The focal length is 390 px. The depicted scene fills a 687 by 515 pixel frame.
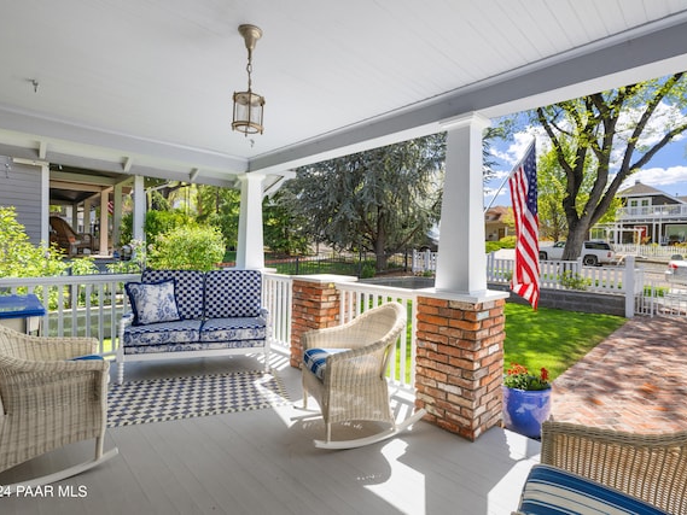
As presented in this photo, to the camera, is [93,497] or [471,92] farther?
[471,92]

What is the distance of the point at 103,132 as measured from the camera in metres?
4.51

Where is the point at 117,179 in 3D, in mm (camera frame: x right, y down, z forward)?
(-5697, -1982, 9969)

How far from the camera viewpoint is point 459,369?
111 inches

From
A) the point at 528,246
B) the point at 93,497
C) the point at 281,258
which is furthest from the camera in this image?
the point at 281,258

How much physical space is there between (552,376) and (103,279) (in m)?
5.24

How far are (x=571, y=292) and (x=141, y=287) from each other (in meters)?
8.26

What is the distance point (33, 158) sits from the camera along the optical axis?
5.03 metres

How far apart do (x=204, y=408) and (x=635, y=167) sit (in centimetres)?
1064

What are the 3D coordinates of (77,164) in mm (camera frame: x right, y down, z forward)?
(-3680, -1289, 5488)

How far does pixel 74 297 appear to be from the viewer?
14.6 feet

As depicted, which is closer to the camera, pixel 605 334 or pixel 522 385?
pixel 522 385

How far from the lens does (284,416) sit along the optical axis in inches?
123

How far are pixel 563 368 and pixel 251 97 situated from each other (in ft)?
15.1

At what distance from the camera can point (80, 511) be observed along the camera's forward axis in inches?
78.2

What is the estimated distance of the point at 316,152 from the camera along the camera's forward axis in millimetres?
4686

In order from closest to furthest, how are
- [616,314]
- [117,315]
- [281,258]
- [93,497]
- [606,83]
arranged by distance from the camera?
[93,497], [606,83], [117,315], [616,314], [281,258]

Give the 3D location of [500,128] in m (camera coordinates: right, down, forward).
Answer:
(4.67, -3.84, 11.43)

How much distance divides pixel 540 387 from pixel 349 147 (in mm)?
2952

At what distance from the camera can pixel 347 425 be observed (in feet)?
9.73

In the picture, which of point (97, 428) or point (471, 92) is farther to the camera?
point (471, 92)

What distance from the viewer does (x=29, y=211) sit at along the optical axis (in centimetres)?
790

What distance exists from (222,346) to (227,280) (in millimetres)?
904
